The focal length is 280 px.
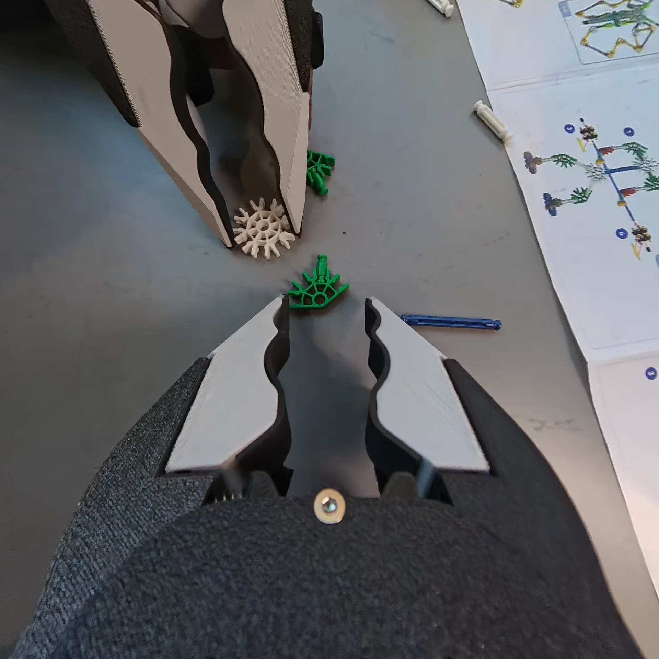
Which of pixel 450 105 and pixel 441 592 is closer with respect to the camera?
pixel 441 592

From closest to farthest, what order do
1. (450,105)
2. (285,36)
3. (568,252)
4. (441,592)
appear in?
(441,592) < (285,36) < (568,252) < (450,105)

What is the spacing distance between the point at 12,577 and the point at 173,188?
225mm

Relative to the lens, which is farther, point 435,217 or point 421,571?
point 435,217

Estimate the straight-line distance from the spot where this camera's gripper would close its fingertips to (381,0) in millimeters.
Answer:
238

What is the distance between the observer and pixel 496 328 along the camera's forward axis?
156 millimetres

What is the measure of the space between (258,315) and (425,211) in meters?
0.13

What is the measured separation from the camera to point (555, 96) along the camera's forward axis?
0.19 m

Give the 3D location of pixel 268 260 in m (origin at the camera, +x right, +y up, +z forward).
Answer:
(-0.037, 0.042, 0.168)

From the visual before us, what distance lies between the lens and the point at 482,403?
78 millimetres

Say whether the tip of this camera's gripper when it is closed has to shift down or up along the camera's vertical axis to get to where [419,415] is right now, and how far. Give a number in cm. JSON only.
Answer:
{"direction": "down", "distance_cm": 3.8}

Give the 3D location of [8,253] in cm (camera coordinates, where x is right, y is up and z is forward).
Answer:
(-19.7, 4.7, 17.0)

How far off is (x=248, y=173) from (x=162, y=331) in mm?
113

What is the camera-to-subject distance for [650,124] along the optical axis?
7.18 inches

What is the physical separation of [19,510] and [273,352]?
0.555 feet

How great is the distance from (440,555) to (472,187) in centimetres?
19.6

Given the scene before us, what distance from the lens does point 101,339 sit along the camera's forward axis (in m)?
0.16

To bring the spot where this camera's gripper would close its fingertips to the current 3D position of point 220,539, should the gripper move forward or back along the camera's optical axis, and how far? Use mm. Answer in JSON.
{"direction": "back", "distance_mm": 105}

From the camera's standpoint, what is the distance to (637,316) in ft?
0.52

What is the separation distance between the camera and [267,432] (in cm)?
6.9

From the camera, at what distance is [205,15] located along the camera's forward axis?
4.85 inches

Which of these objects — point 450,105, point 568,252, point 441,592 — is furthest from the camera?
point 450,105

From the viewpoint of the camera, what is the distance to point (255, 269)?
0.17 meters

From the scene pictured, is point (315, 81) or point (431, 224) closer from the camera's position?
point (431, 224)

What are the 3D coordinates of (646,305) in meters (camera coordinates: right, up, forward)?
(0.184, 0.014, 0.160)

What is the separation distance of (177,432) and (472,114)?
24.7 cm

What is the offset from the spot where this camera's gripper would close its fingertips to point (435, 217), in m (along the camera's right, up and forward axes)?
(0.066, 0.056, 0.020)
